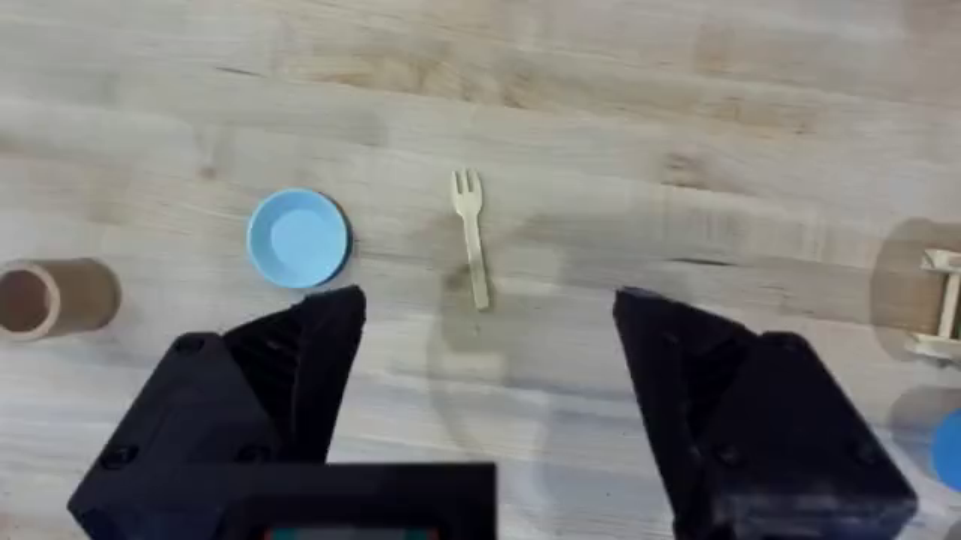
Operator: Tell me the width of the light blue plate at 298,231 in the real world.
a: 5cm
b: 16cm
c: 11cm
d: 8cm
Robot: d
Operator: Quick one: depth of the tan-brown container?
a: 54cm
b: 76cm
c: 39cm
Robot: c
